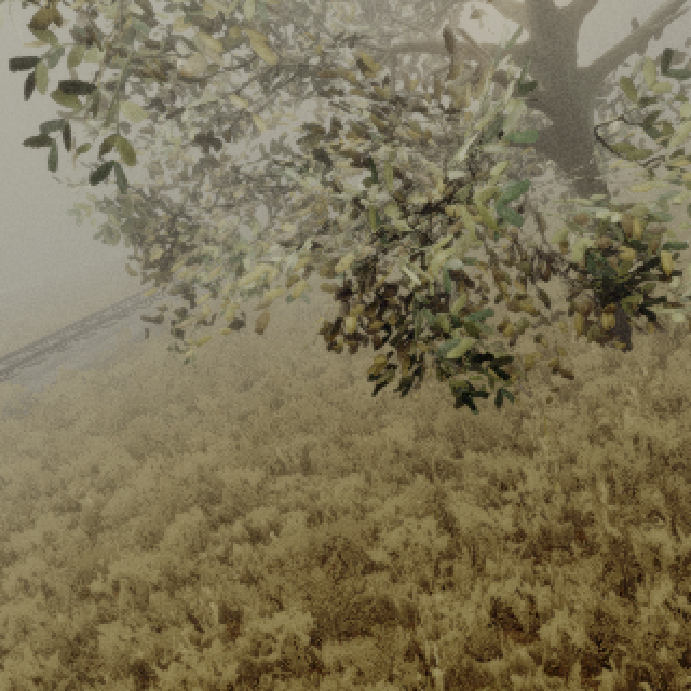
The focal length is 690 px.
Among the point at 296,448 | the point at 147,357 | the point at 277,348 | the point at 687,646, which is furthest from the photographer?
the point at 147,357

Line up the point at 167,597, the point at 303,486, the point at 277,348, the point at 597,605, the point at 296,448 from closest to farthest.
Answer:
the point at 597,605 → the point at 167,597 → the point at 303,486 → the point at 296,448 → the point at 277,348

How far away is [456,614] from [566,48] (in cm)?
726

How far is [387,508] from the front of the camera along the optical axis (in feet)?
22.2

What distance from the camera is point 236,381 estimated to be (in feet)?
42.6

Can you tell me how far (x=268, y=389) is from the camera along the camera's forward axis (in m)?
11.7

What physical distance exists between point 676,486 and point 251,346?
34.2 ft

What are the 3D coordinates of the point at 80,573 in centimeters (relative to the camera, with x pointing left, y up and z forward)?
(291, -258, 817)

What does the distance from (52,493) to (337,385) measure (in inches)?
172

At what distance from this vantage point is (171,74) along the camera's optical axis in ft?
30.5

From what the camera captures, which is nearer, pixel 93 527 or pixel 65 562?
pixel 65 562

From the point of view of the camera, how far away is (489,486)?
693cm

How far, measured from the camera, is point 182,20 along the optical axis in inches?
196

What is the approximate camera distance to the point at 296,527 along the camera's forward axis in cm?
739

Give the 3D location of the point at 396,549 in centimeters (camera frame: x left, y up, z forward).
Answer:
(-47, -180, 602)

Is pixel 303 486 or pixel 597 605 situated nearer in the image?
pixel 597 605

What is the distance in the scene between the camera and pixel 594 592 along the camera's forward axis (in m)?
4.71

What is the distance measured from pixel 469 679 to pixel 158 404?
9.39m

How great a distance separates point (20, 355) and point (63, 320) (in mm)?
8264

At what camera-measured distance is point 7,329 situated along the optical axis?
32218 millimetres

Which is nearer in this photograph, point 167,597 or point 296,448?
point 167,597

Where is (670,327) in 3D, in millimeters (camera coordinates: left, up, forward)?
(-4361, 233, 8758)

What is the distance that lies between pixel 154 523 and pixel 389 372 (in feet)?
14.9
